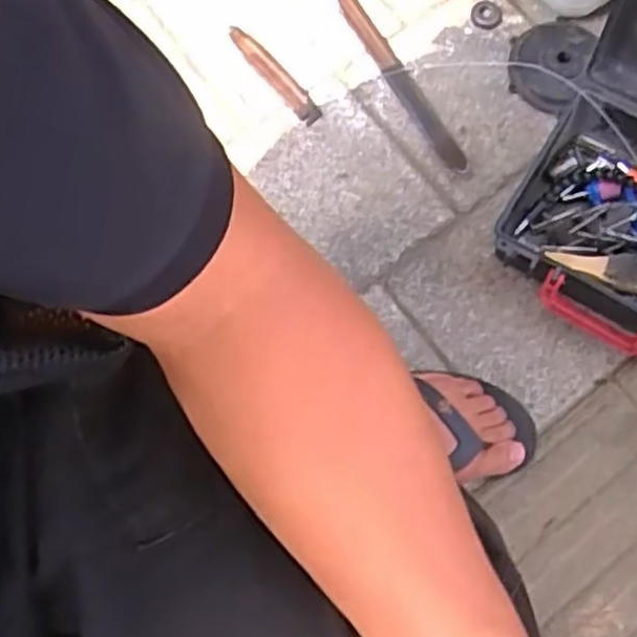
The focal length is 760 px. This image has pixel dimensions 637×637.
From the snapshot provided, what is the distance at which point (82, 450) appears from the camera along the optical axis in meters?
0.383

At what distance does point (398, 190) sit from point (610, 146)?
26.3 centimetres

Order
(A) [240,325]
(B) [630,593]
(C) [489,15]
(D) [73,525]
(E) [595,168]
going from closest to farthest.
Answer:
(A) [240,325], (D) [73,525], (B) [630,593], (E) [595,168], (C) [489,15]

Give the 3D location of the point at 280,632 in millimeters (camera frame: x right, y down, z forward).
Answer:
(-14, 141, 368)

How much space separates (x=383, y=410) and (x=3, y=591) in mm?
202

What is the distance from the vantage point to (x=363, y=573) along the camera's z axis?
0.314m

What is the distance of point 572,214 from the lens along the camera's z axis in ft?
2.751

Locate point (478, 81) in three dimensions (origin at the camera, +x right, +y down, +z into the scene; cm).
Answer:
(20.6, -30.7, 94.2)

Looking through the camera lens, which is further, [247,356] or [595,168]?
[595,168]

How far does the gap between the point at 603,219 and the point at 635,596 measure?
39.6 centimetres

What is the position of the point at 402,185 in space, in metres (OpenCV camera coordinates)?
(0.103, -0.163, 0.909)

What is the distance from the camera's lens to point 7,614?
0.390 metres

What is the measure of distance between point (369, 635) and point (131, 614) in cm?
11.5

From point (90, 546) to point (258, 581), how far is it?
0.076 meters

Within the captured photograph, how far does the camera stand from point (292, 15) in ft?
3.258

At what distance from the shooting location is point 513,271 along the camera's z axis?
2.824 ft

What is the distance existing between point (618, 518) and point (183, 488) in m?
0.559

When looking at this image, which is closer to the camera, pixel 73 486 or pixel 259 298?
pixel 259 298

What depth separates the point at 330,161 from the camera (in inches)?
36.55

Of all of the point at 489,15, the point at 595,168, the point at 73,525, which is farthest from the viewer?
the point at 489,15

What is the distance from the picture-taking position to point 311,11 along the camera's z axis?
0.986 m

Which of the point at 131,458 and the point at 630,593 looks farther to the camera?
the point at 630,593

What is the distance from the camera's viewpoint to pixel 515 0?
3.095 feet
